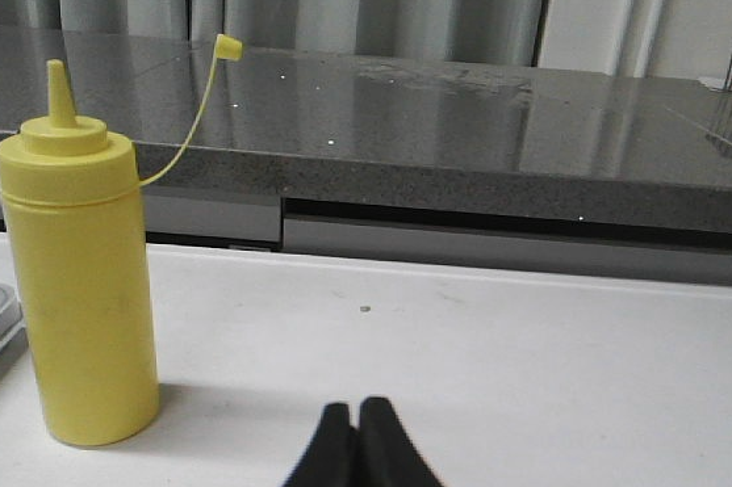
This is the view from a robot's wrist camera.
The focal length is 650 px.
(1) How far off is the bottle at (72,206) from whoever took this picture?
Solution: 29.5 cm
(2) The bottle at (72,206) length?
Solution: 19.8 cm
